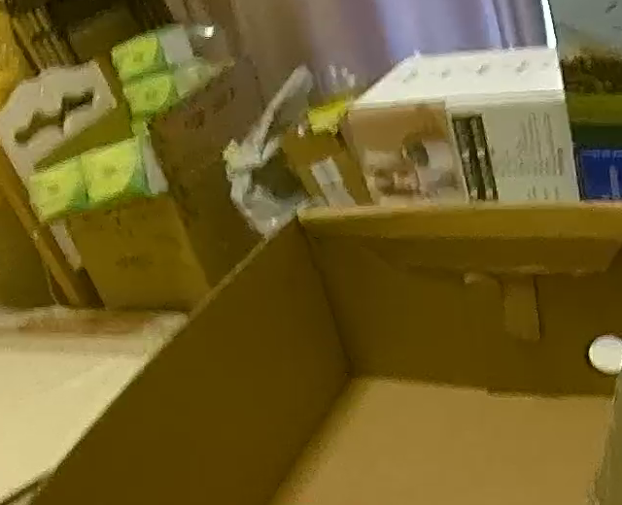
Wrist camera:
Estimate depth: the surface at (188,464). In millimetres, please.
353
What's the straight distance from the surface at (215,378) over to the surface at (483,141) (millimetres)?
293
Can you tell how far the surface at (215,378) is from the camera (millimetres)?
376
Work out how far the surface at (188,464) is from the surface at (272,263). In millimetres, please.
127
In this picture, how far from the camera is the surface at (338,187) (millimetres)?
1176
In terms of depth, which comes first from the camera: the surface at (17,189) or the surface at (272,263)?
surface at (272,263)
